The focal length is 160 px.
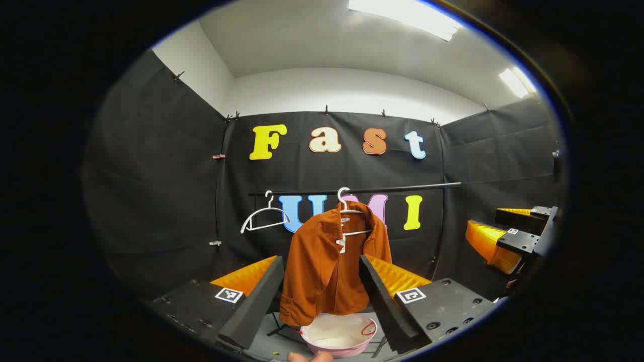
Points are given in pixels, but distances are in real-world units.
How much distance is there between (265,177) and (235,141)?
0.462 meters

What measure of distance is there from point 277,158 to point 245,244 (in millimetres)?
783

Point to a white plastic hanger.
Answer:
(346, 210)

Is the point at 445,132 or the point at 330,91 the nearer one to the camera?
the point at 445,132

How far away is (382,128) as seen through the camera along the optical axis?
3.690ft

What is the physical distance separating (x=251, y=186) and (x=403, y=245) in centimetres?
124.7

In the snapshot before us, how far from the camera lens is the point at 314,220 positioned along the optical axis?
515mm

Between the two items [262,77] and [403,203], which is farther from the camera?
[262,77]

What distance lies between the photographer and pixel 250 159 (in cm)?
113.7

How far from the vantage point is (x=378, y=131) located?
3.695 ft

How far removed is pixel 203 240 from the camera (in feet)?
2.669

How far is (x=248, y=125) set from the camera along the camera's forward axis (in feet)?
3.878

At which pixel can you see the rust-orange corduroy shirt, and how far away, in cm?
(329,261), 49.1 cm

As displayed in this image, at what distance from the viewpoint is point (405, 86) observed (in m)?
1.567

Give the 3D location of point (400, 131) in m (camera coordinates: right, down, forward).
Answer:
(0.616, -0.466, 1.096)

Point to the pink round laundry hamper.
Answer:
(338, 336)

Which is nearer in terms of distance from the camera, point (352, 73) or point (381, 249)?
point (381, 249)

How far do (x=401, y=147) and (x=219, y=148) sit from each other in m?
1.441

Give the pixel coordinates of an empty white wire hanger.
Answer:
(264, 218)

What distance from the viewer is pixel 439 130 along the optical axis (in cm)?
105.4

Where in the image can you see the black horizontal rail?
[402,188]

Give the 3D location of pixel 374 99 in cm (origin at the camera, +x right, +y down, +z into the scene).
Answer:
(61.3, -113.7, 159.3)
